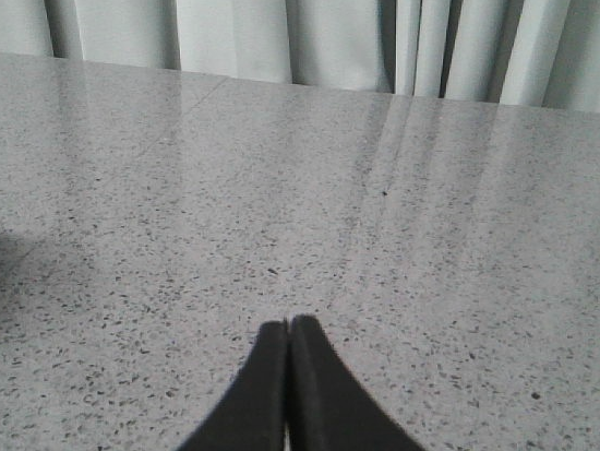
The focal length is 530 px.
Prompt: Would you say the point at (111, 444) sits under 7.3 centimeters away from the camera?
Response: No.

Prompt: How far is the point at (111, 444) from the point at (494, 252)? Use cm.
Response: Roughly 22.0 centimeters.

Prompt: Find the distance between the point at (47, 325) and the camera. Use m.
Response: Roughly 0.227 meters.

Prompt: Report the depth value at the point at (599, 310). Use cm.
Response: Roughly 26.4 centimeters.

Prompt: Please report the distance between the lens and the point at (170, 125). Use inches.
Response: Roughly 18.0 inches.

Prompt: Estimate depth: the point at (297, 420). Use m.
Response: Roughly 0.087 meters.

